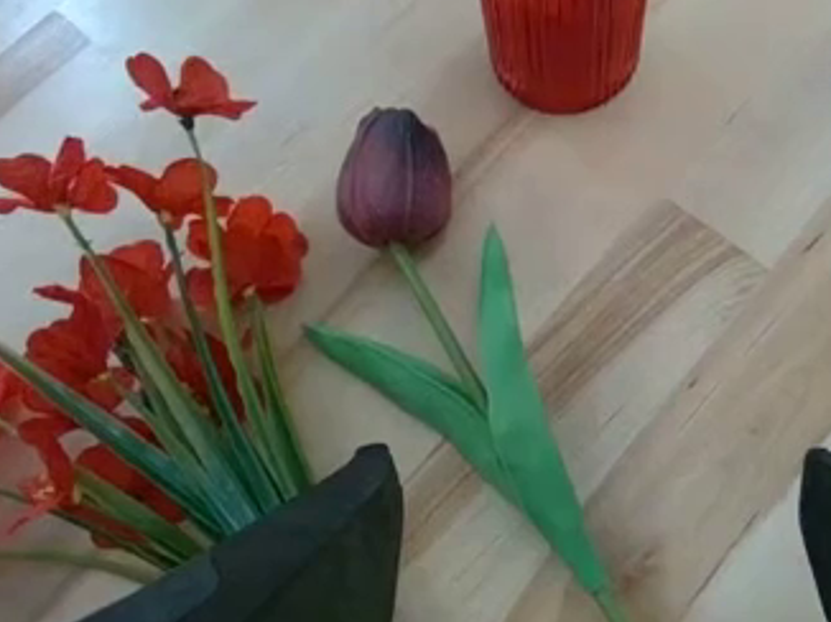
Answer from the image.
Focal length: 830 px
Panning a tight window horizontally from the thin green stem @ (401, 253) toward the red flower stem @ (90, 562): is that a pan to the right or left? left
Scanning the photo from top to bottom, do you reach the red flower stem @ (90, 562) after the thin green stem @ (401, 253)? yes
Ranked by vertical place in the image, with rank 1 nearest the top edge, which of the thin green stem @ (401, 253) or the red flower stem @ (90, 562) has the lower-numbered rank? the thin green stem
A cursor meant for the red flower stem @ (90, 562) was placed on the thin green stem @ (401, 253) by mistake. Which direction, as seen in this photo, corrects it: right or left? left
